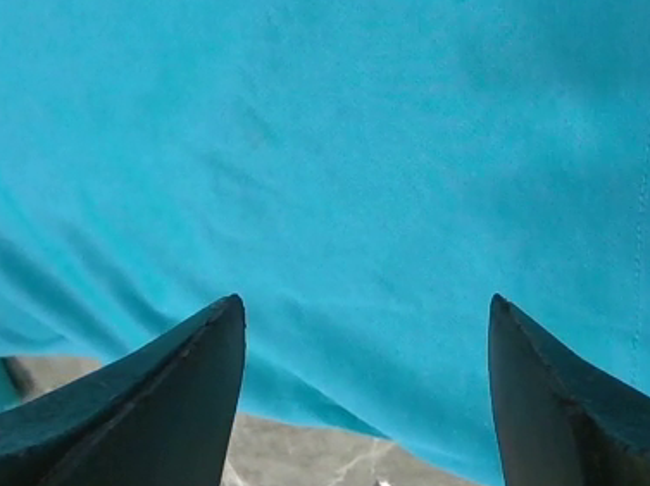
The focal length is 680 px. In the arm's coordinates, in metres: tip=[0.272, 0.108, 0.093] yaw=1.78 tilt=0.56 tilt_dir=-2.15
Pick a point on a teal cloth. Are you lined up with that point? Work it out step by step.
Teal cloth: at (357, 76)
Spot straight below the gripper: (478, 177)
Gap right in the image ≈ -0.041 m
Gap up in the image ≈ 0.029 m
Image right, in the arm's axes = (cos(yaw), sin(yaw)) = (cos(1.78), sin(1.78)) = (-0.208, 0.978)
Image up, in the arm's axes = (-sin(yaw), cos(yaw)) = (-0.978, -0.208)
Move = gap right · image right + gap up · image up = -0.041 · (-0.208, 0.978) + 0.029 · (-0.978, -0.208) = (-0.020, -0.046) m
Goal = tip + move = (0.272, 0.108) + (-0.020, -0.046) = (0.252, 0.062) m
Distance to move = √((-0.020)² + (-0.046)²) = 0.050 m
Lined up (within 0.02 m)? 0.050 ≥ 0.02, so no
